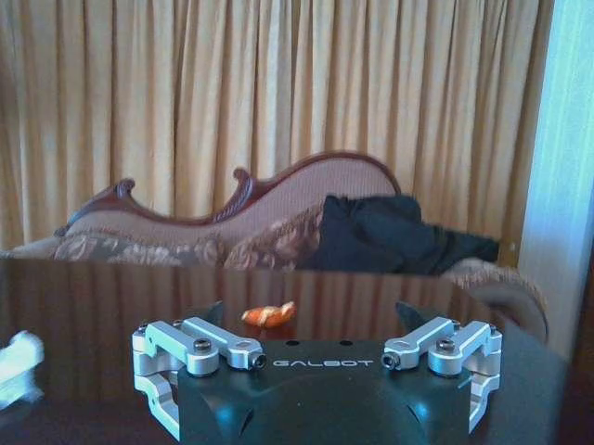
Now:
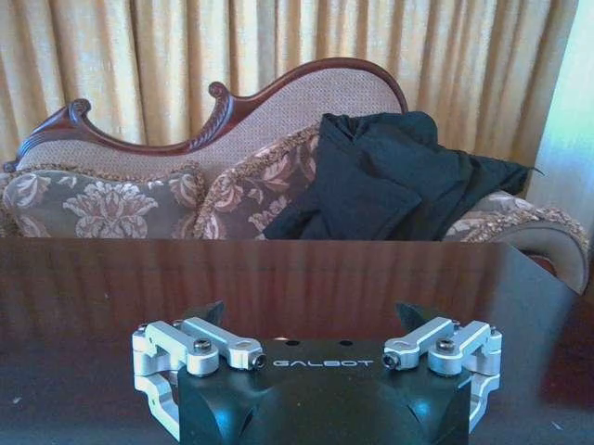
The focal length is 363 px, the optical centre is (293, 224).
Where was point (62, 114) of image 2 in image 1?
[111, 190]
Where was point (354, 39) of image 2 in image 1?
[356, 136]
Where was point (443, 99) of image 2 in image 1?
[436, 186]
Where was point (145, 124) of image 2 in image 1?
[175, 202]
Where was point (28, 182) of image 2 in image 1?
[78, 243]
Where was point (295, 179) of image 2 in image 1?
[303, 248]
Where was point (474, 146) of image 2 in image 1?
[467, 227]
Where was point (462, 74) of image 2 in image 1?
[451, 166]
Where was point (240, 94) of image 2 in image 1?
[259, 178]
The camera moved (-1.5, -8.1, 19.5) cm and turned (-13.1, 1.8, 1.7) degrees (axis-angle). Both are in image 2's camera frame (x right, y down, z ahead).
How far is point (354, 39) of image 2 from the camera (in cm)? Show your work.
In image 1: (356, 136)
Lens distortion: small
Without the rotation = (356, 136) rotated by (13.1, -1.8, -1.7) degrees = (345, 40)
Parallax in x = 345 − 354 = -9 px, too small to triangulate
Depth by eye ≈ 188.9 cm
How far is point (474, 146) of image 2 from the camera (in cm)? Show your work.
In image 1: (467, 227)
Lens distortion: small
Without the rotation = (467, 227) rotated by (13.1, -1.8, -1.7) degrees = (456, 138)
Parallax in x = 456 − 474 = -18 px
Pixels from centre = 456 − 293 = 163 px
Depth = (focal length × move right − pixels from centre × move ahead) / parallax = (363 × (-1.5) − 163 × 19.5) / (-18) = (-544.5 − 3178.5) / (-18) = -3723 / (-18) = 206.8 cm
